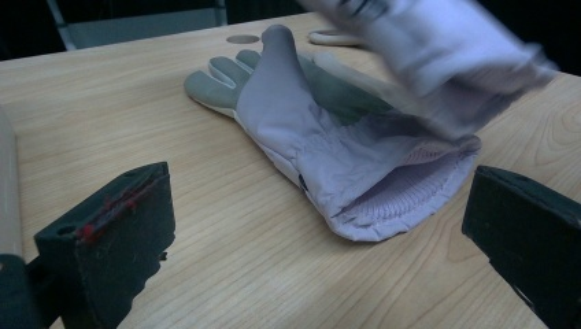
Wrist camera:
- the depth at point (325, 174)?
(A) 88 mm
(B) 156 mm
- B
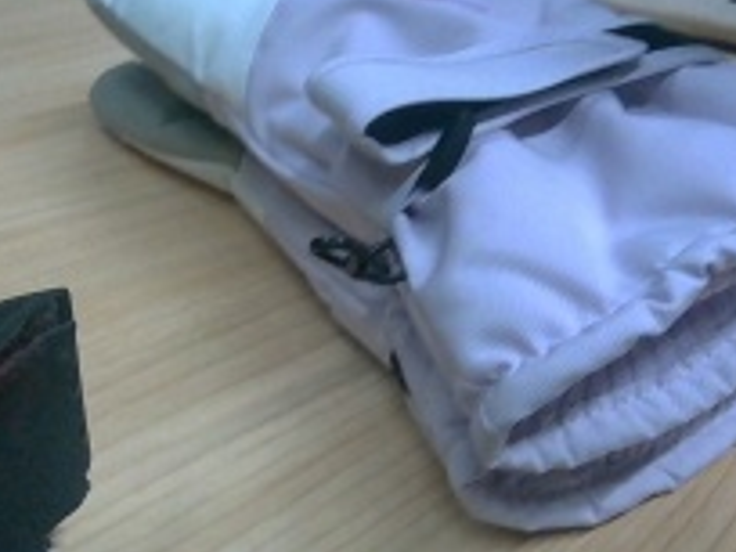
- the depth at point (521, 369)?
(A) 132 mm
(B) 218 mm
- A
